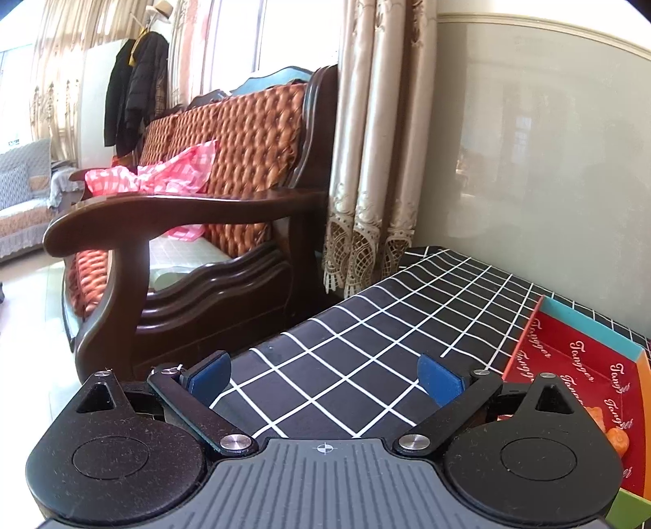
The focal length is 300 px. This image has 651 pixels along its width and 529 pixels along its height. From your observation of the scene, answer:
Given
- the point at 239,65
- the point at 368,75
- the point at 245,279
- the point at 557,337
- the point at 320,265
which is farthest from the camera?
the point at 239,65

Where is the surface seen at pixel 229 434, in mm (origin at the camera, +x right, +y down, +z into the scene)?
(-22, 36, 63)

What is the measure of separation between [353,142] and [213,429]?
0.554m

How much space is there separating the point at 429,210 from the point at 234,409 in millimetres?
566

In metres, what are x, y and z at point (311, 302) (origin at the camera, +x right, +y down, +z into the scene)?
(-0.034, 0.053, 0.740)

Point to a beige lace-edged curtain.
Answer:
[366, 162]

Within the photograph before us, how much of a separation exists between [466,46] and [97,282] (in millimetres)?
928

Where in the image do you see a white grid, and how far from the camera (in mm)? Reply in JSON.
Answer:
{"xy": [366, 350], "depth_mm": 279}

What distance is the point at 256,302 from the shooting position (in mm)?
650

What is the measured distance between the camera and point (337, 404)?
21.7 cm

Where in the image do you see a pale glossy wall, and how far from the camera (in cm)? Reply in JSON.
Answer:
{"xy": [529, 162], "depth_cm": 44.2}

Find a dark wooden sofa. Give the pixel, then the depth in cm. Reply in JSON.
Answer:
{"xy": [183, 211], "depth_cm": 42.7}

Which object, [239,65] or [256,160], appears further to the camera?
[239,65]

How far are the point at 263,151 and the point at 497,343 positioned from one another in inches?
25.97

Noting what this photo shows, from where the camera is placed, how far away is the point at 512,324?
33.6 centimetres

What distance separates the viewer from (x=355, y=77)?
1.578 ft

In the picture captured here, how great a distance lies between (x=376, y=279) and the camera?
0.620 m

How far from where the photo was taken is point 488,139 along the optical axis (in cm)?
48.5

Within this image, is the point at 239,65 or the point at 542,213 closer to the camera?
the point at 542,213

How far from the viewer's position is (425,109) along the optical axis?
48.6cm

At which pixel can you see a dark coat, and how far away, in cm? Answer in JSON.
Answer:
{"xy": [134, 89], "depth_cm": 129.7}

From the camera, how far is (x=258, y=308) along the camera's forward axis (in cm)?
65.7

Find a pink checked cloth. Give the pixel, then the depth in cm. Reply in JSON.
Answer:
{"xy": [163, 175], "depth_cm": 87.9}
